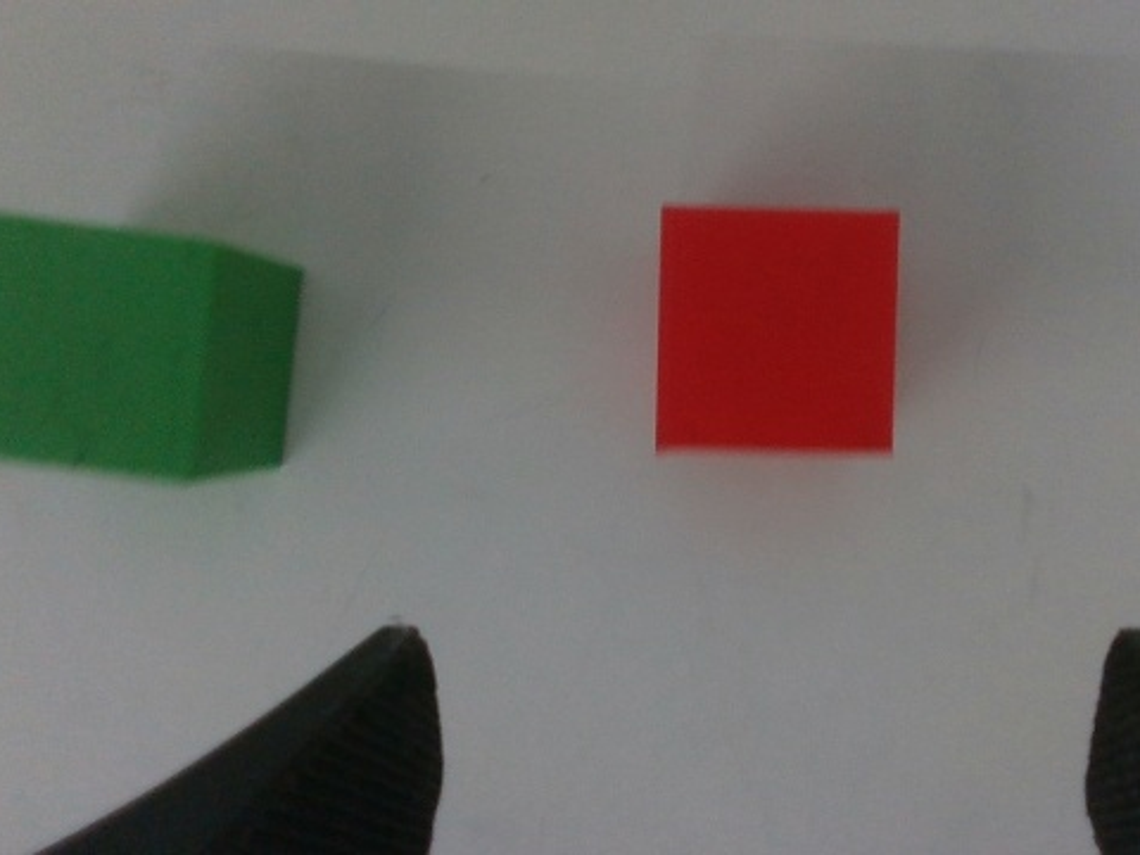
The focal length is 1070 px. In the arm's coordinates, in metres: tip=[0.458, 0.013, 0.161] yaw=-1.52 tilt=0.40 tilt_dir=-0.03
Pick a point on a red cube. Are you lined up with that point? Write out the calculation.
Red cube: at (777, 328)
Going straight down, the gripper lands at: (709, 589)
Error right in the picture ≈ 0.012 m
Error up in the picture ≈ 0.058 m
Picture right, in the arm's axes = (cos(yaw), sin(yaw)) = (cos(-1.52), sin(-1.52)) = (0.051, -0.999)
Picture up, in the arm's axes = (-sin(yaw), cos(yaw)) = (0.999, 0.051)
Move = error right × picture right + error up × picture up = 0.012 × (0.051, -0.999) + 0.058 × (0.999, 0.051) = (0.059, -0.009) m
Goal = tip + move = (0.458, 0.013) + (0.059, -0.009) = (0.517, 0.004) m
Length of the move = √(0.059² + (-0.009)²) = 0.060 m
Lined up (within 0.02 m)? 0.060 ≥ 0.02, so no
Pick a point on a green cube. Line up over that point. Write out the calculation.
Green cube: at (119, 347)
Going straight down, the gripper lands at: (709, 589)
Error right in the picture ≈ -0.123 m
Error up in the picture ≈ 0.055 m
Picture right, in the arm's axes = (cos(yaw), sin(yaw)) = (cos(-1.52), sin(-1.52)) = (0.051, -0.999)
Picture up, in the arm's axes = (-sin(yaw), cos(yaw)) = (0.999, 0.051)
Move = error right × picture right + error up × picture up = -0.123 × (0.051, -0.999) + 0.055 × (0.999, 0.051) = (0.049, 0.126) m
Goal = tip + move = (0.458, 0.013) + (0.049, 0.126) = (0.507, 0.139) m
Length of the move = √(0.049² + 0.126²) = 0.135 m
Lined up to begin with (within 0.02 m)? 0.135 ≥ 0.02, so no
